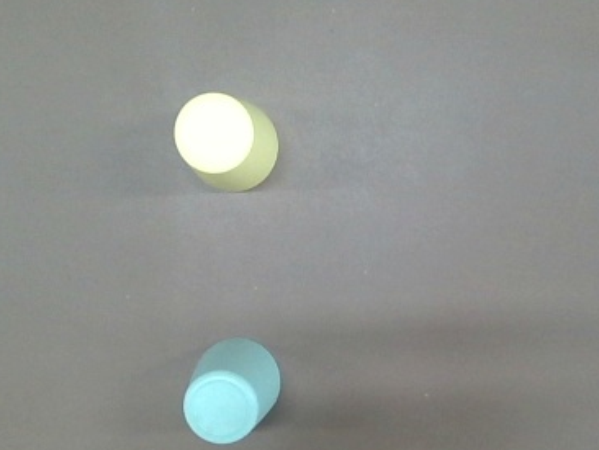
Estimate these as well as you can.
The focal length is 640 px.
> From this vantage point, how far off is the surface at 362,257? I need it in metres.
0.535 m
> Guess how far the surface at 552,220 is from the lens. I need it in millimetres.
524 mm
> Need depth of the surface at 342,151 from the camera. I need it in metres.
0.536 m
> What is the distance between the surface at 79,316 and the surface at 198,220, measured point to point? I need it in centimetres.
13.5 cm
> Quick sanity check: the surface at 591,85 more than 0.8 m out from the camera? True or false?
False
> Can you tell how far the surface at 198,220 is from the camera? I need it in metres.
0.544 m
